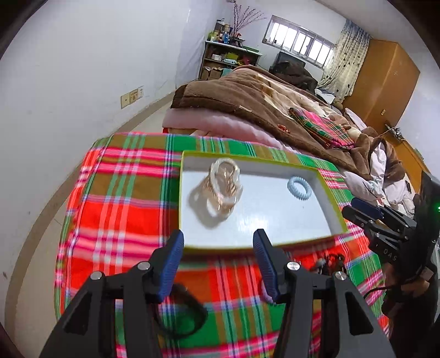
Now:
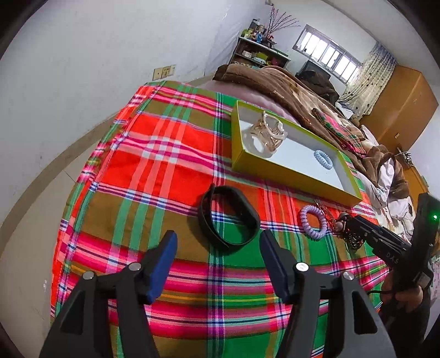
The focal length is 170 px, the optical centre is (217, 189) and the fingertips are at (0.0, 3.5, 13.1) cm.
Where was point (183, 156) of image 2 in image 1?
[127, 252]
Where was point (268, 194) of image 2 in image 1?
[222, 273]
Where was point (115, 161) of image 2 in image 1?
[74, 268]
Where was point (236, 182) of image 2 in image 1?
[183, 271]
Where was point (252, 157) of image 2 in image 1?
[192, 247]
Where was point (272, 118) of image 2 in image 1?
[227, 163]
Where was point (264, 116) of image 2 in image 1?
[211, 172]
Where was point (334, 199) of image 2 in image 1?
[310, 243]
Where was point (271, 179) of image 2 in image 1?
[226, 252]
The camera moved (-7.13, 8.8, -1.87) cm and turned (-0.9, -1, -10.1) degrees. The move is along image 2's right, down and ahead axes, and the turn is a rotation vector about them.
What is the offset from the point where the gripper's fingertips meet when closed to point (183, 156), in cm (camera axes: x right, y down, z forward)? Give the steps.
In image 1: (127, 252)
Lens distortion: too large to triangulate
Depth by eye ≈ 18.7 cm
Right of the camera ≈ -3.9 cm
Down from the camera ≈ -3.7 cm
Offset = (right, down, depth) - fingertips = (-3.9, -3.7, 18.7) - (0.0, 3.5, 13.1) = (-3.9, -7.2, 5.6) cm
Would closing now pinch that exact spot? no
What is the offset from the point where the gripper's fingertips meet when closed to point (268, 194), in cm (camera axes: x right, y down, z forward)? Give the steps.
In image 1: (222, 273)
Lens distortion: too large to triangulate
Depth by eye ≈ 20.2 cm
Right of the camera ≈ 6.3 cm
Down from the camera ≈ 0.6 cm
Offset = (right, down, depth) - fingertips = (6.3, 0.6, 20.2) - (0.0, 3.5, 13.1) = (6.3, -2.9, 7.1) cm
Would closing now pinch that exact spot? no
